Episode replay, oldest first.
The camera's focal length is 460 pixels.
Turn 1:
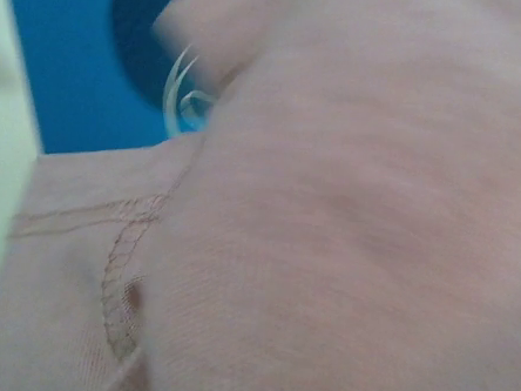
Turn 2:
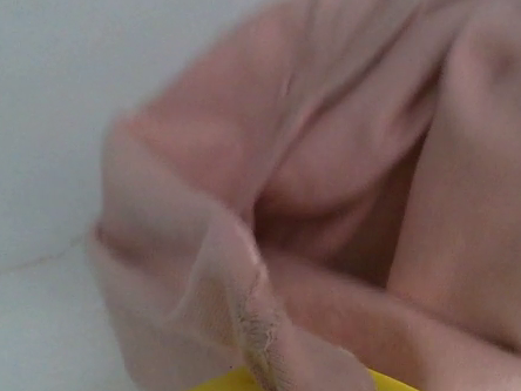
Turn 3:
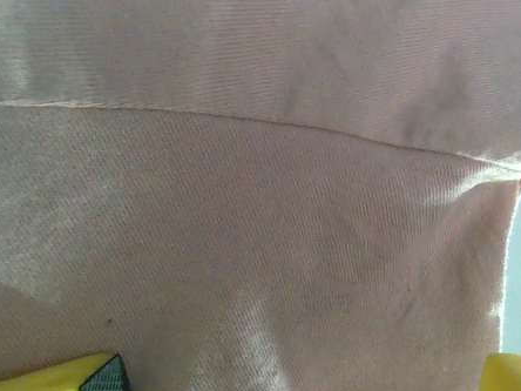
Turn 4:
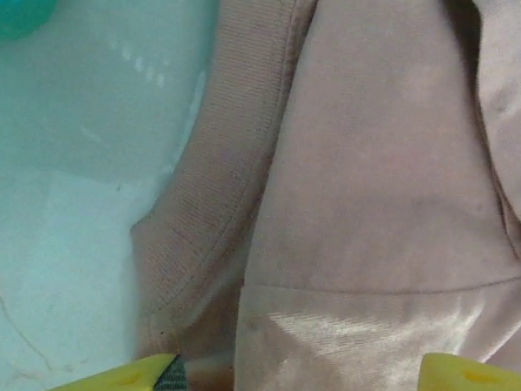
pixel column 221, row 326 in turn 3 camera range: 9.7 cm
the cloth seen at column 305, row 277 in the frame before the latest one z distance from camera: 10.3 cm
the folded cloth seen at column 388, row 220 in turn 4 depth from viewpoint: 14.9 cm
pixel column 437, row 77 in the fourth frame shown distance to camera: 15.0 cm
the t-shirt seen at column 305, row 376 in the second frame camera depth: 7.2 cm
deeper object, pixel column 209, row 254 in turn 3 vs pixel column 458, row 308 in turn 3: pixel column 458, row 308 in turn 3
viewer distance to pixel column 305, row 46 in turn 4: 14.5 cm
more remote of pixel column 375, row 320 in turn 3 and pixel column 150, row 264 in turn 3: pixel column 375, row 320 in turn 3
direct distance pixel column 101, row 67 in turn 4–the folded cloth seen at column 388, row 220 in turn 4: 9.9 cm
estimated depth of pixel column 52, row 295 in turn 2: 24.0 cm
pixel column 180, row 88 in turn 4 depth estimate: 14.1 cm
